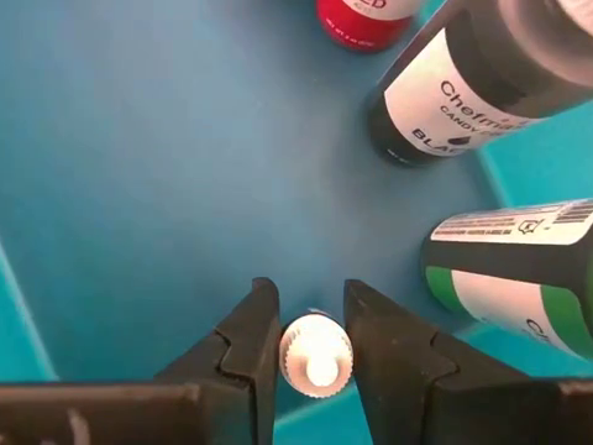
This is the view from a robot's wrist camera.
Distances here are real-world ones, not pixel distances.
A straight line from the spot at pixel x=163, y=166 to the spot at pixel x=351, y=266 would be 3.0 inches long.
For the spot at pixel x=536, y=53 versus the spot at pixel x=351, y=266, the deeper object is the spot at pixel x=351, y=266.
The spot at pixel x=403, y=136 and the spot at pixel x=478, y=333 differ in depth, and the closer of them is the spot at pixel x=403, y=136.
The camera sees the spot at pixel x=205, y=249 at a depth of 5.5 inches.
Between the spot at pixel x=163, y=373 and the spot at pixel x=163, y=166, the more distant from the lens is the spot at pixel x=163, y=166.
